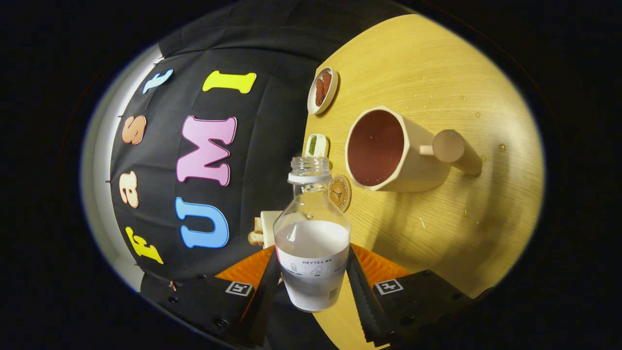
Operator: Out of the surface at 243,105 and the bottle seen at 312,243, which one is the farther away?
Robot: My answer is the surface at 243,105.
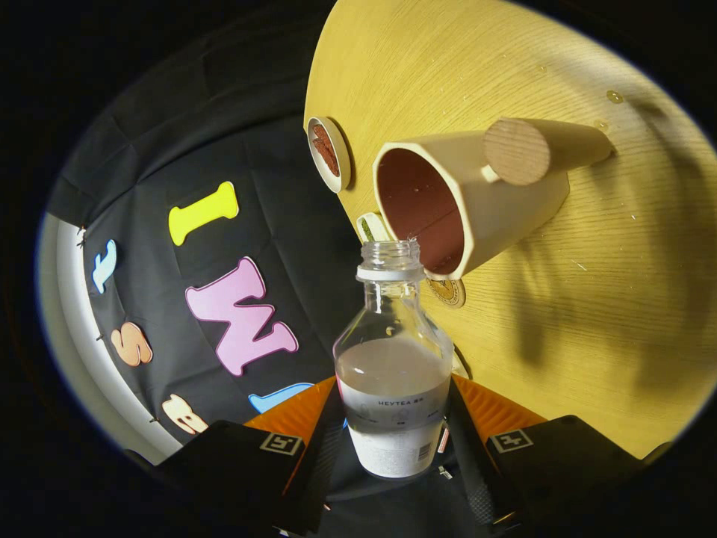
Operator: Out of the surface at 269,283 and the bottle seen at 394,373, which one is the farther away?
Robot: My answer is the surface at 269,283.
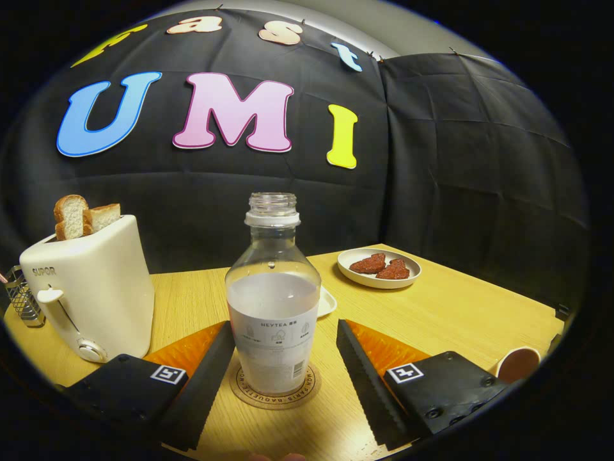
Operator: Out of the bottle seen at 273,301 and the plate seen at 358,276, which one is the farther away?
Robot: My answer is the plate.
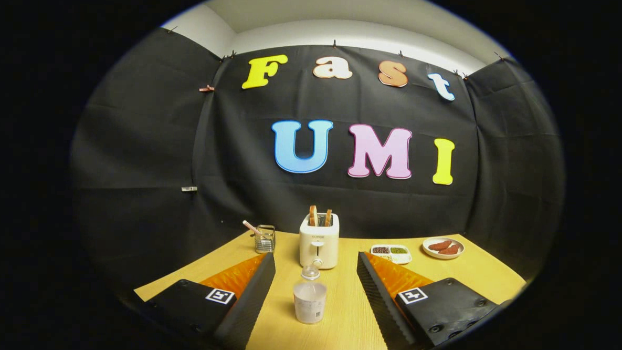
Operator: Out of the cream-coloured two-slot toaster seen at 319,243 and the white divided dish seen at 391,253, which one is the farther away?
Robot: My answer is the white divided dish.
